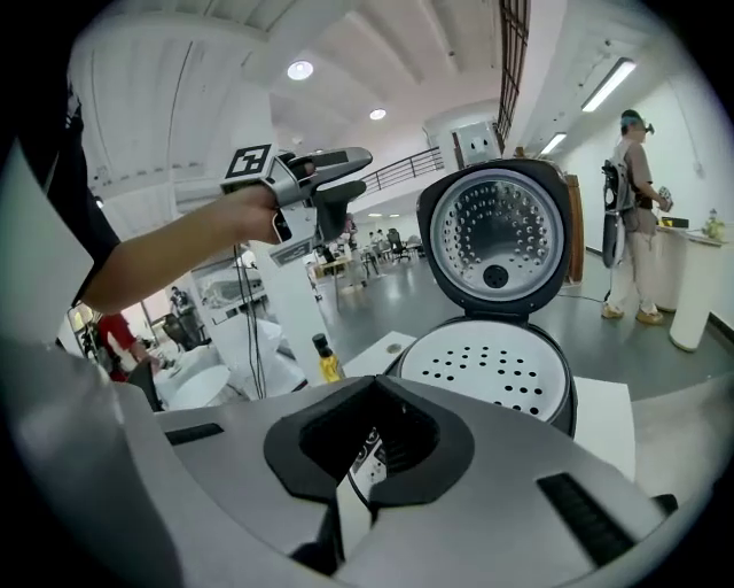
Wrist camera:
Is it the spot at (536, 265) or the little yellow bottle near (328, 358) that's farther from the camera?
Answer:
the little yellow bottle near (328, 358)
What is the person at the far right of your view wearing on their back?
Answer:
They are wearing a backpack-like pack with straps.
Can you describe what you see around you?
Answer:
I'm in a large, bright indoor space with white walls, a grey floor and a railing along an upper level. In front of me is an open rice cooker with a perforated white tray in it, and an arm with a gripper device reaches in from the left. Other people are in the background, including one standing at a white counter on the right.
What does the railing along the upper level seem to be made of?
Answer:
Dark painted metal.
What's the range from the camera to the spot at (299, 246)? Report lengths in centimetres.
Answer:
18.5 cm
